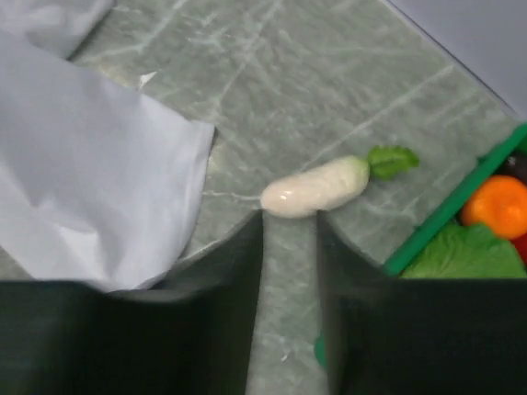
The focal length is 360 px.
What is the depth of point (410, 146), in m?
0.463
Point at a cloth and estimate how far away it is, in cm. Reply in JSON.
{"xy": [103, 165], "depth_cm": 40.8}
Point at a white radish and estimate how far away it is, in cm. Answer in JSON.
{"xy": [326, 187], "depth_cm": 38.8}
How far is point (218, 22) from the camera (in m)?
0.446
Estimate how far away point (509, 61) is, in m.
0.429
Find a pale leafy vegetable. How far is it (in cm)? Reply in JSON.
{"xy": [463, 252], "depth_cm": 36.4}
